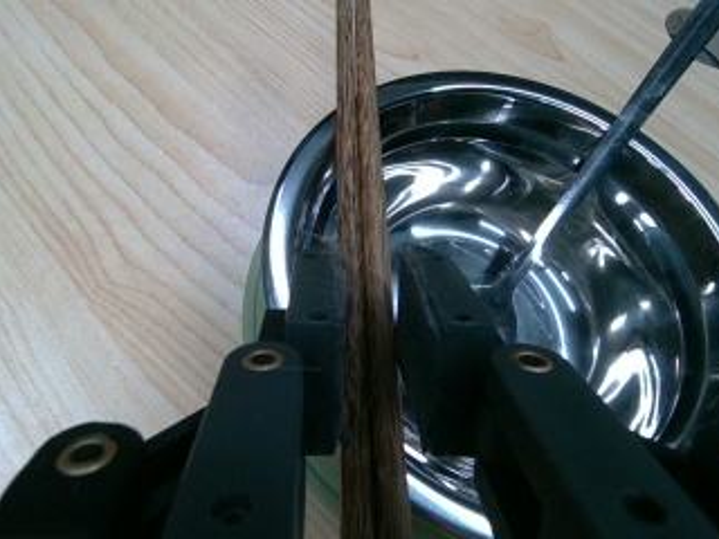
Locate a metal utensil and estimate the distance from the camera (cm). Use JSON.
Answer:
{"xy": [616, 124], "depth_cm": 15.7}

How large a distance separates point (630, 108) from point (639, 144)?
0.012m

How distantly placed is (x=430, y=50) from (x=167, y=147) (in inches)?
5.28

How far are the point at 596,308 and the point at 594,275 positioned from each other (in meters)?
0.011

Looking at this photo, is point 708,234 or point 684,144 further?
point 684,144

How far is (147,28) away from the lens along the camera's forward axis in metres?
0.213

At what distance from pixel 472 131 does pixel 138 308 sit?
12.6cm

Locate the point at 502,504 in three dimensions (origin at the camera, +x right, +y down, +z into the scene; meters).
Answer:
(0.019, 0.031, 0.066)

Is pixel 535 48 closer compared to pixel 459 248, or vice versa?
pixel 459 248

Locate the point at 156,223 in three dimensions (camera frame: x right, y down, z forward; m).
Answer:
(-0.073, -0.017, 0.172)

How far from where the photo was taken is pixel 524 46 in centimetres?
25.2

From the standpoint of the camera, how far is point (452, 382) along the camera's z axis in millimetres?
76

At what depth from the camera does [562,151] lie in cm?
16.6

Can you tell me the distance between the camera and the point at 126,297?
6.22 inches

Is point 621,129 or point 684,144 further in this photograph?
point 684,144

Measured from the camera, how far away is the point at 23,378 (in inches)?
5.56

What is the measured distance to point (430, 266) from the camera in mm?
94

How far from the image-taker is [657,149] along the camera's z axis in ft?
0.517
